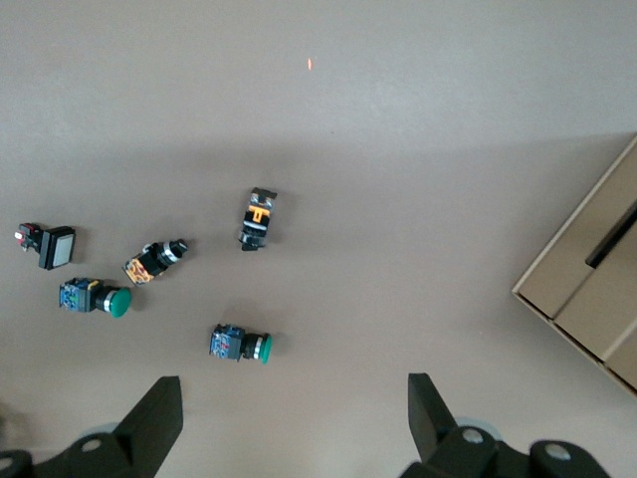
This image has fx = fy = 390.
Question: What depth does the camera see point (368, 134) at?
1. 88 centimetres 2. 46 centimetres
Answer: 2

Question: Where along the depth axis is point (457, 426), counting from the camera?
1. 25 centimetres 2. 11 centimetres
Answer: 2

Question: Estimate the distance that separates point (487, 261) and point (121, 300).
1. 48 centimetres 2. 30 centimetres
Answer: 1

Question: How far away does point (137, 72) sit from the point where this was shot?
1. 44 centimetres 2. 75 centimetres
Answer: 1

